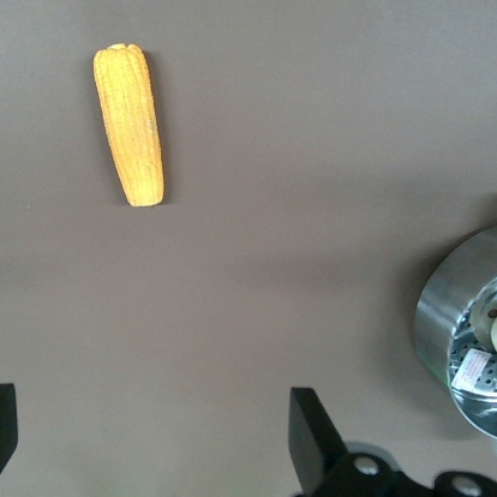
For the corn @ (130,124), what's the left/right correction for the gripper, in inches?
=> Left by 1.6 in
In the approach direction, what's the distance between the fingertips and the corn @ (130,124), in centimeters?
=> 28.6 cm
